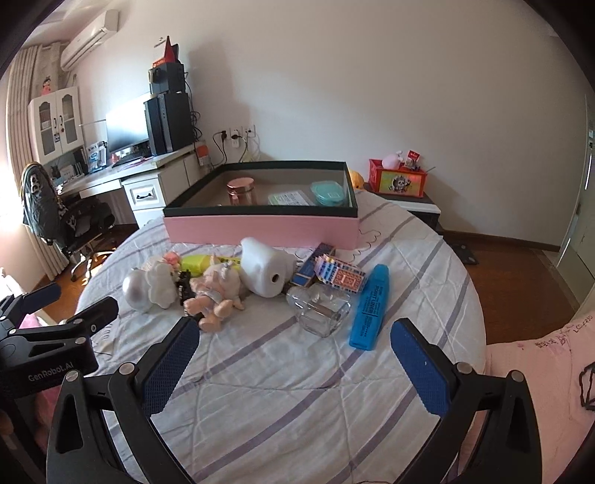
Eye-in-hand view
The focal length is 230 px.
The spot at pixel [279, 124] and the pink box at [260, 226]: distance?
=> Somewhere around 125.1 centimeters.
From the camera's point of view, which is nearer: the copper-lidded jar at [241, 190] or the pink box at [260, 226]?
=> The pink box, it seems.
How much distance separates the camera from the teal case at [327, 192]?
=> Around 36.4 centimeters.
How far into the scene is the flat packet at [290, 197], counting from the camera?
=> The camera is 35.0 centimeters from the flat packet at [290, 197].
Range to the spot at pixel [293, 332]?
=> The depth is 19.7 centimeters.
